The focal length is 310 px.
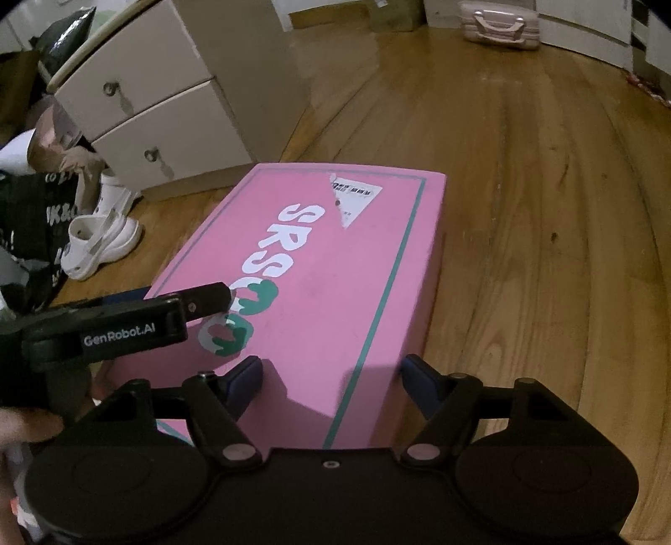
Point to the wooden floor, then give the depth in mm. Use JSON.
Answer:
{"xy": [545, 210], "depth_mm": 322}

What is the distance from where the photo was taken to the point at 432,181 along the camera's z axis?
195 mm

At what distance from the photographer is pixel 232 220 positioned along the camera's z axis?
0.216m

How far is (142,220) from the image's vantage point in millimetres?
554

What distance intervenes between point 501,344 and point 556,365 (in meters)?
0.063

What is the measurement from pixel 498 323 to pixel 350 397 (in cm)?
21.5

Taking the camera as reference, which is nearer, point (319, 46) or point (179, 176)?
point (179, 176)

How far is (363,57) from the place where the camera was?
730mm

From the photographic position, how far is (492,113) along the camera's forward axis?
45.1cm

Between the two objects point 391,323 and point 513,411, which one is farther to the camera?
point 391,323

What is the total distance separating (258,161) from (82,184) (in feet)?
1.384

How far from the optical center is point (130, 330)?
0.119 m

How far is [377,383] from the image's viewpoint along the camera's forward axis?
124mm

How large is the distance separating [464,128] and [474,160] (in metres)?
0.095

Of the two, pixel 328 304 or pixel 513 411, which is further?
pixel 328 304

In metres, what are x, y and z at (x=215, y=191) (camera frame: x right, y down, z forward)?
(-0.214, -0.177, 0.519)

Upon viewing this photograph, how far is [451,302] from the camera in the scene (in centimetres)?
29.8

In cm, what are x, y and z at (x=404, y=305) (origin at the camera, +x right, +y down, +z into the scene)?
(3.4, 0.8, 14.3)
